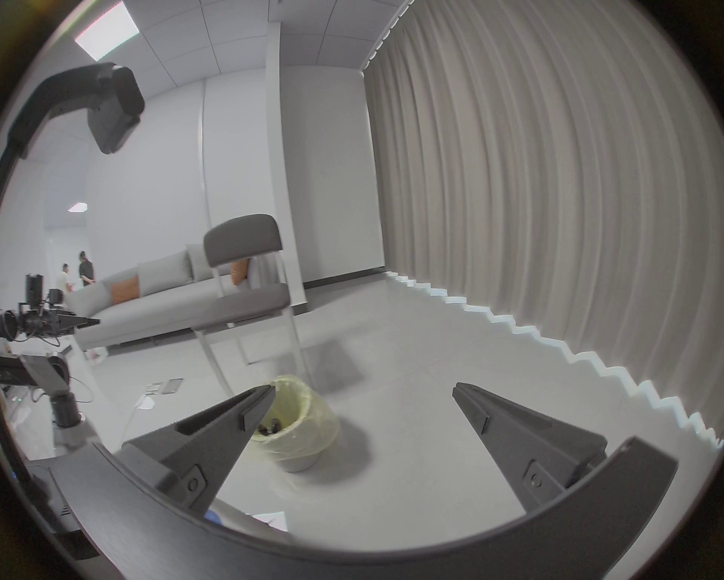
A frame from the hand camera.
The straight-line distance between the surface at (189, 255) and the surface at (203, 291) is seventy-two centimetres.
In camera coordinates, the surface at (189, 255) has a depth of one hundred sixty-one centimetres.
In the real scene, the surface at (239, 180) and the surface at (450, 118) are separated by two hundred eleven centimetres, point to point.
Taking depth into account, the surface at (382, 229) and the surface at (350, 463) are two hundred thirty-nine centimetres apart.
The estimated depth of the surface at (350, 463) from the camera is forty-nine centimetres.
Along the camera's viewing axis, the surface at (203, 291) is one hundred thirty centimetres out.
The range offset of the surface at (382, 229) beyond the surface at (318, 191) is thirty-seven centimetres.
